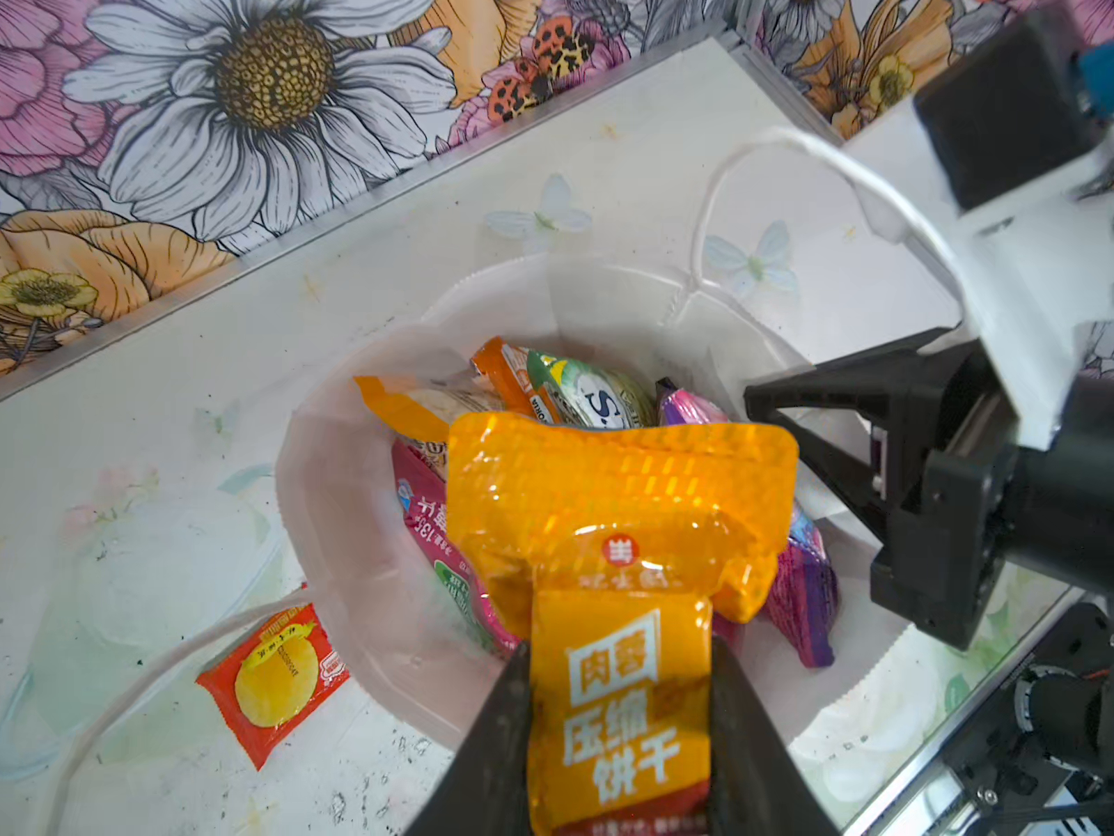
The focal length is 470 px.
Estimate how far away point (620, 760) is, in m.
0.073
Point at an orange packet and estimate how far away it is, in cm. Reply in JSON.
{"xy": [501, 361], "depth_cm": 25.5}
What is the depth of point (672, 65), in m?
0.609
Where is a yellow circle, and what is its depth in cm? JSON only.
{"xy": [273, 689], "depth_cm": 36.6}
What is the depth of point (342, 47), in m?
0.423
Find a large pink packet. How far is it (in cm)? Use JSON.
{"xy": [422, 492], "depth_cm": 23.8}
